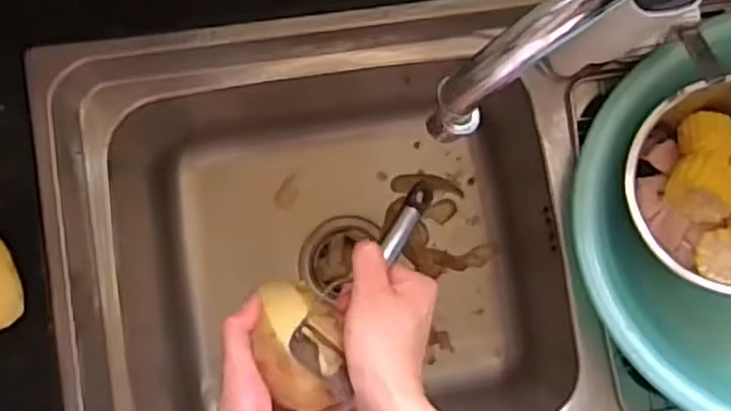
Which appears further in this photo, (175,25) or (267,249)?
(267,249)

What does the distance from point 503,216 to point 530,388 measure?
7.46 inches

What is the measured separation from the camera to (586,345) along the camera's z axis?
2.147 feet

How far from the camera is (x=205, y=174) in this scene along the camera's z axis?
2.716ft

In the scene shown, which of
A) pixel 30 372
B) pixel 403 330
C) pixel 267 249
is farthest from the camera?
pixel 267 249

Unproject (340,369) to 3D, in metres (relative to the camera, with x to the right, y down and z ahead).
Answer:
(-0.014, 0.108, 0.493)

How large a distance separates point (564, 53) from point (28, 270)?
482 mm

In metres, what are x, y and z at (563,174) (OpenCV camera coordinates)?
(0.187, -0.029, 0.666)

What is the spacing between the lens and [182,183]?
819mm

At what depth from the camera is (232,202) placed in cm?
83.7

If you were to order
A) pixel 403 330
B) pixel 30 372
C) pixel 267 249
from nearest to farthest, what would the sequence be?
pixel 403 330
pixel 30 372
pixel 267 249

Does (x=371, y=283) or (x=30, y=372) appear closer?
(x=371, y=283)

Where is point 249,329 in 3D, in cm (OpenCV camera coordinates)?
(-7.5, 8.2, 50.1)

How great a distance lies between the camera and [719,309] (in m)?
0.669

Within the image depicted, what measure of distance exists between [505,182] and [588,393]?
26.0cm

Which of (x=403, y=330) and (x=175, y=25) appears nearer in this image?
(x=403, y=330)

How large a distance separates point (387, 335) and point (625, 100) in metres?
0.323

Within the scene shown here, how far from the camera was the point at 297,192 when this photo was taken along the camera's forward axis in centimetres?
85.2

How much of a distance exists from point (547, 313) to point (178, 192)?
16.74 inches

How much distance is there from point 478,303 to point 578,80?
1.009ft

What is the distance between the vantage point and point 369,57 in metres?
0.675

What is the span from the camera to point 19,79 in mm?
620

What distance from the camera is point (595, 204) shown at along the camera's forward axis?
0.642m
